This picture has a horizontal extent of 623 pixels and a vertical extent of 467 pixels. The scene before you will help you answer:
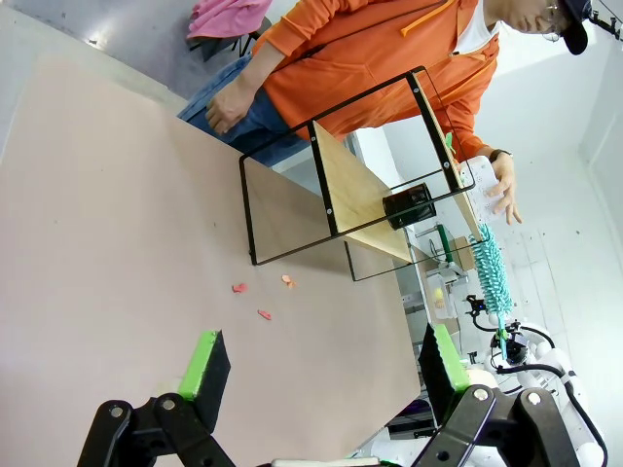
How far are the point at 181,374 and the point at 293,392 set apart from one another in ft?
0.74

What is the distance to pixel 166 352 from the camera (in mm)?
360

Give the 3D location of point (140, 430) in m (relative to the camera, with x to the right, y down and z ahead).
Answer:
(-0.052, 0.052, 0.084)

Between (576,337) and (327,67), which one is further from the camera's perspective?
(576,337)

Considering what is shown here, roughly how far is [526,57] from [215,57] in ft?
7.07

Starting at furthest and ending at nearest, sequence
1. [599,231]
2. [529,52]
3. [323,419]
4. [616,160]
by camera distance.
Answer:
1. [599,231]
2. [616,160]
3. [529,52]
4. [323,419]

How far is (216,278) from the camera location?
477mm

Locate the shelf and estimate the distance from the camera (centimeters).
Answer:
(341,190), 55.5 centimeters

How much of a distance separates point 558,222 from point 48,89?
3.75 metres

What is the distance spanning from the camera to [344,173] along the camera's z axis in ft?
1.95

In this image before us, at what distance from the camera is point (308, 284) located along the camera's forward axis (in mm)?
697

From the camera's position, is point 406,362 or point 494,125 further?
point 494,125

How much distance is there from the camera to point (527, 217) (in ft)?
10.10

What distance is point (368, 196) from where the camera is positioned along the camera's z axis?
0.67 metres

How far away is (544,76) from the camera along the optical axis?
6.674 feet

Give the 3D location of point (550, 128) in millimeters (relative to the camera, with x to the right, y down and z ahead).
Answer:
(2124, -1124, 2601)

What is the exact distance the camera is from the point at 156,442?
0.288 feet

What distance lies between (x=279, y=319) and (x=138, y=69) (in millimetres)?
1627
